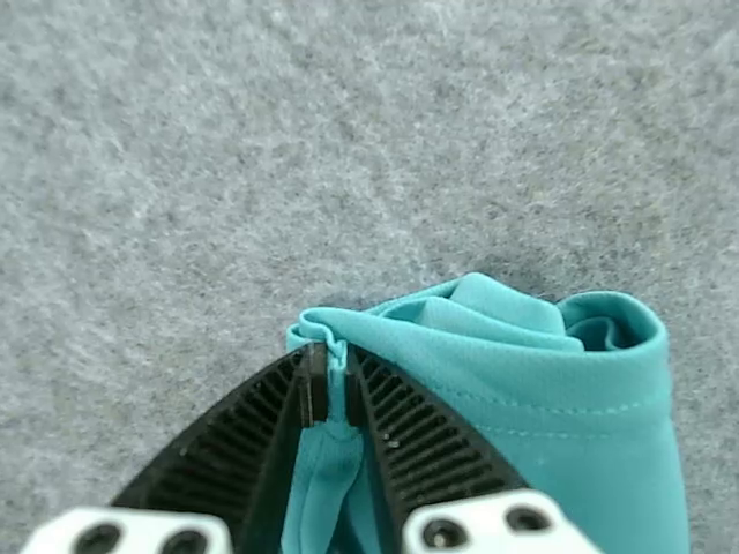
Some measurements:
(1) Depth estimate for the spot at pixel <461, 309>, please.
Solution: around 11.8 centimetres
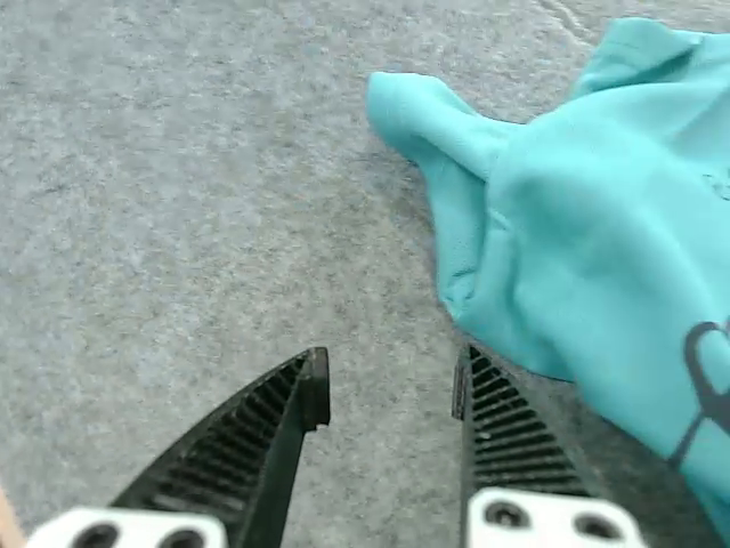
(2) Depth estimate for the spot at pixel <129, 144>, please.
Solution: around 24.0 centimetres
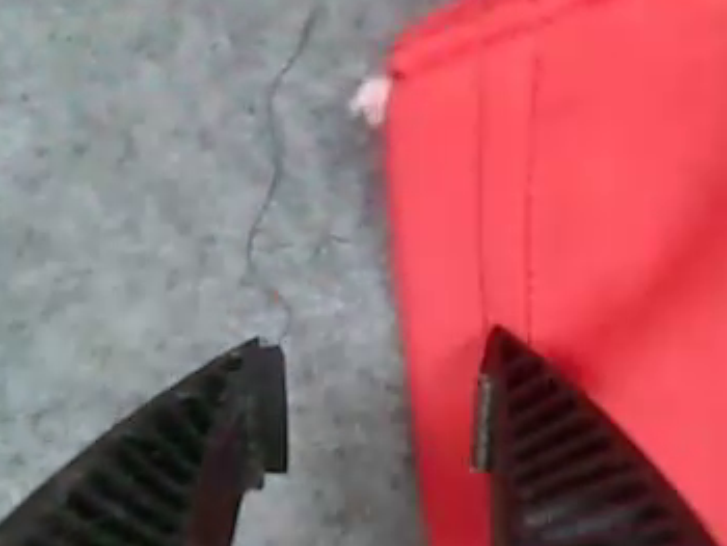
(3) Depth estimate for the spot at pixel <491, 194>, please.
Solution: around 11.6 centimetres
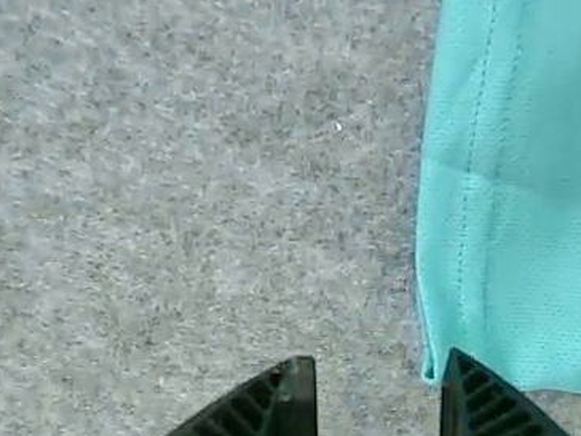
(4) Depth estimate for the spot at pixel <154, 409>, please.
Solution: around 20.5 centimetres
